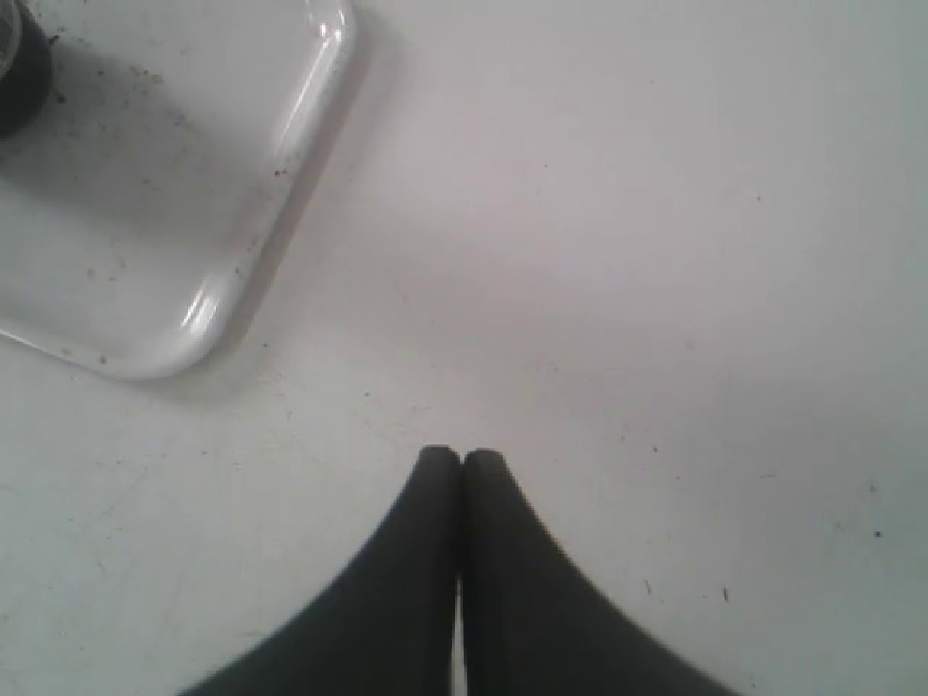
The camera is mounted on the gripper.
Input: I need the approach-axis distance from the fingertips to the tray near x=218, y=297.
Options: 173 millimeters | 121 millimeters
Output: 173 millimeters
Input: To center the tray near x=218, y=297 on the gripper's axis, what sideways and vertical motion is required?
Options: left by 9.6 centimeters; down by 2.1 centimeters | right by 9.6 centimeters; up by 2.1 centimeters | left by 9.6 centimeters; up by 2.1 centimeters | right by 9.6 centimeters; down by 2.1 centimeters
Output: left by 9.6 centimeters; down by 2.1 centimeters
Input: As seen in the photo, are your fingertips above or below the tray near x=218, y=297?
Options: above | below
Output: below
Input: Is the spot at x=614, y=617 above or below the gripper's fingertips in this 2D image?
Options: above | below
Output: below
